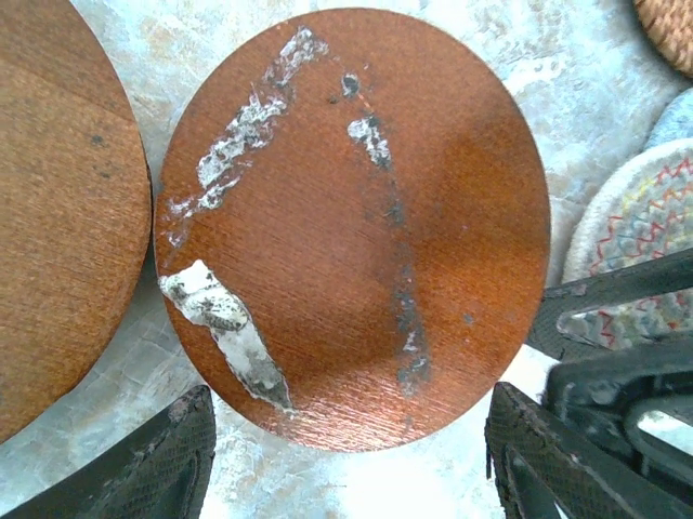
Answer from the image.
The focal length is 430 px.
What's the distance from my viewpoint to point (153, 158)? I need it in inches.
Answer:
About 3.7 in
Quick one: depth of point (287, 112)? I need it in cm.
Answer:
About 9.2 cm
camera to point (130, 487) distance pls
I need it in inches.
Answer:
About 2.4 in
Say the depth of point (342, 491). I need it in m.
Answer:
About 0.118 m
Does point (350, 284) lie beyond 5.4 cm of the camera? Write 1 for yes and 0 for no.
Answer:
1
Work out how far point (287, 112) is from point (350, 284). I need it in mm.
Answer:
About 41 mm
